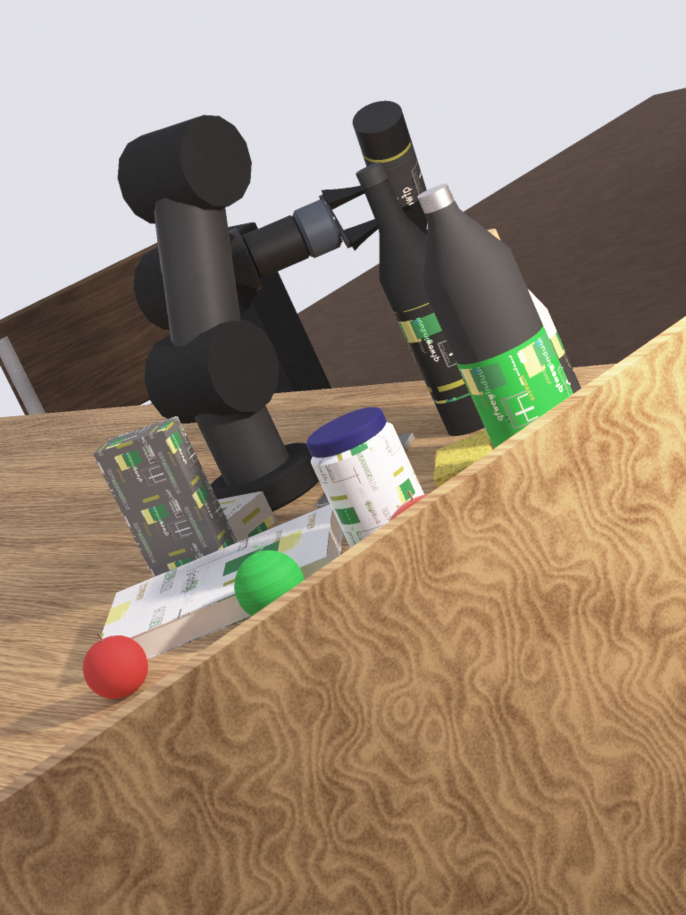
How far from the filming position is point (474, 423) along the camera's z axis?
258.3cm

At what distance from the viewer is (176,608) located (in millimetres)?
2354

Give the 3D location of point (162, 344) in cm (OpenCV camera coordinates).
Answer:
(-20.0, -12.5, 266.4)

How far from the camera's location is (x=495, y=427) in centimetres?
223.1

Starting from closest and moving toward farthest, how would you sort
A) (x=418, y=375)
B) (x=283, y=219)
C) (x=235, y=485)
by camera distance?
(x=235, y=485), (x=283, y=219), (x=418, y=375)

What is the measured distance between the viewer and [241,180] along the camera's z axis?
2643 mm

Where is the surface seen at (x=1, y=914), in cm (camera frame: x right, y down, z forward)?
(-21.7, 29.0, 153.2)

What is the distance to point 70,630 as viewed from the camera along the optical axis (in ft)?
8.36

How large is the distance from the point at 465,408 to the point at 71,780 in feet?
3.59

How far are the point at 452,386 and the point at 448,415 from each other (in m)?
0.04

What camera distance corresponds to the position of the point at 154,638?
233.4 centimetres

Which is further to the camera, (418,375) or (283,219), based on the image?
(418,375)

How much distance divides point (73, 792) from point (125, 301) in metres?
2.84

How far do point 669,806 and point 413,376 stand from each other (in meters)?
4.46

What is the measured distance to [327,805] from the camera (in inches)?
65.90

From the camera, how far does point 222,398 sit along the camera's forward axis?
259.1cm

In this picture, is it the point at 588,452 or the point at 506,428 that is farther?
the point at 506,428

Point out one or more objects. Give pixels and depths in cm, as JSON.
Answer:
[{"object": "bottle", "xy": [489, 320], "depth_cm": 218.7}, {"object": "ball", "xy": [265, 579], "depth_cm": 224.2}]
